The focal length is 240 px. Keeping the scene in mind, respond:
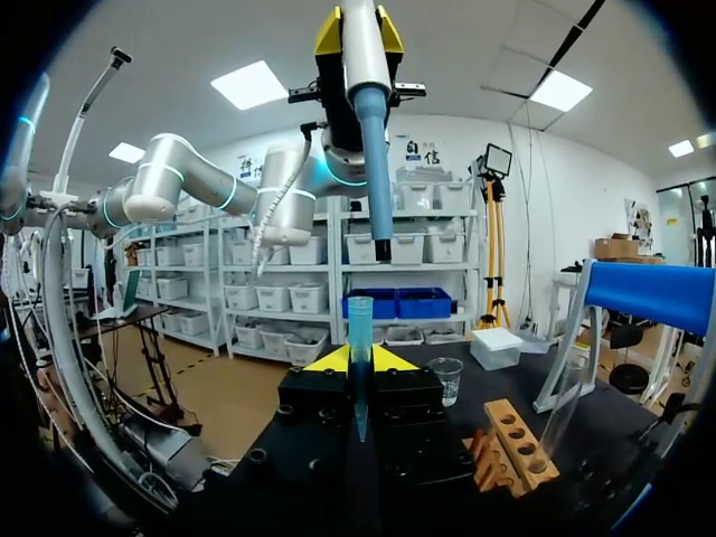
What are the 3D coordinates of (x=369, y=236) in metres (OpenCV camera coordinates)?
(0.051, -0.185, 1.753)

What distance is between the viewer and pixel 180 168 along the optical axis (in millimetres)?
360

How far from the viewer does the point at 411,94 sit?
19.4cm

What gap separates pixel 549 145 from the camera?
81.92 inches

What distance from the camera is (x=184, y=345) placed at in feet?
7.03

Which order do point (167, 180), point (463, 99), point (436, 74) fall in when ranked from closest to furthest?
1. point (167, 180)
2. point (436, 74)
3. point (463, 99)

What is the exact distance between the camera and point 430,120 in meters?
2.26

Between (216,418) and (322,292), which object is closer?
(216,418)

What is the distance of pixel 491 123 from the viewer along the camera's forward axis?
2.17 m

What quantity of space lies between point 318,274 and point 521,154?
2.74 meters

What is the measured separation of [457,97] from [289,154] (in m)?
2.41

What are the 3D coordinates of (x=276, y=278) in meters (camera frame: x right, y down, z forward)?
(-0.916, 0.176, 2.398)

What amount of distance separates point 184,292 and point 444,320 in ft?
10.03

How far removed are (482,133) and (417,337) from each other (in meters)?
2.35

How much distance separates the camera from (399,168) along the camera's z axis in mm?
2302

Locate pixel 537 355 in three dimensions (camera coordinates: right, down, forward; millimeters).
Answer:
(476, 256, 474)

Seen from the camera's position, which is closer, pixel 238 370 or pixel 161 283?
pixel 238 370

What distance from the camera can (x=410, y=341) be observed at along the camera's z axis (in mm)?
1783

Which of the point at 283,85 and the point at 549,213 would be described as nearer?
the point at 283,85

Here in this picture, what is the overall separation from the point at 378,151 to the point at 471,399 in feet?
1.52

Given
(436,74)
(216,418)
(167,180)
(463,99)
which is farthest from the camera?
(463,99)

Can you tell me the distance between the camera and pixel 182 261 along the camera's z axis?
237.1 centimetres

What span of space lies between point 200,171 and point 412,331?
2.10 metres
